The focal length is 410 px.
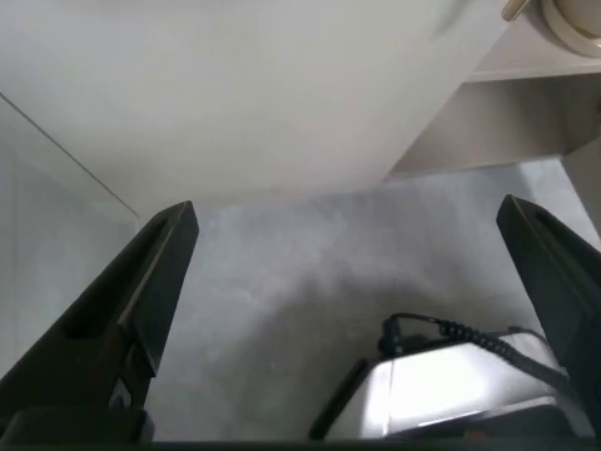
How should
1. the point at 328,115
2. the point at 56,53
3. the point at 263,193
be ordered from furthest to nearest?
the point at 263,193
the point at 328,115
the point at 56,53

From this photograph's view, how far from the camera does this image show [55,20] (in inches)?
11.12

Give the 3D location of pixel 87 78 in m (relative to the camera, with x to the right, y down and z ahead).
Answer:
(-0.176, -0.121, 0.342)

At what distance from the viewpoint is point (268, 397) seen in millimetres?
715

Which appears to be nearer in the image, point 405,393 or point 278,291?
point 405,393

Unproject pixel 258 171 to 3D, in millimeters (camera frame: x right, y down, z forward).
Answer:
(-61, -79, 595)

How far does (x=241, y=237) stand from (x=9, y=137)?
1.372ft

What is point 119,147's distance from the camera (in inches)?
18.10

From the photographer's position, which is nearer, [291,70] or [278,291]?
[291,70]

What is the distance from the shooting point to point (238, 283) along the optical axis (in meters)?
0.75

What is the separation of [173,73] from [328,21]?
13.8cm

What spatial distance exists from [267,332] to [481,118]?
0.57 meters

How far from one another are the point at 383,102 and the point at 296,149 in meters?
0.14

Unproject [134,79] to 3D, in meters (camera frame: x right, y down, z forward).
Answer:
(-0.141, -0.124, 0.353)

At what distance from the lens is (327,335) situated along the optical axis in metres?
0.75

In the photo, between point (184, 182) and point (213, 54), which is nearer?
point (213, 54)

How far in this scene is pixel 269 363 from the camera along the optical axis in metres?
0.73

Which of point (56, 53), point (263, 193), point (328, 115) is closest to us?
point (56, 53)

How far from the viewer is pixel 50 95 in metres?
0.36

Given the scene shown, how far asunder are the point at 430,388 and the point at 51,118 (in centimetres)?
52.7

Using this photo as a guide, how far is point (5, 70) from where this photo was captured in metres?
0.32

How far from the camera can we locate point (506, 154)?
75.6 centimetres

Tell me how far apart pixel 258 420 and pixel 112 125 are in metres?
0.54
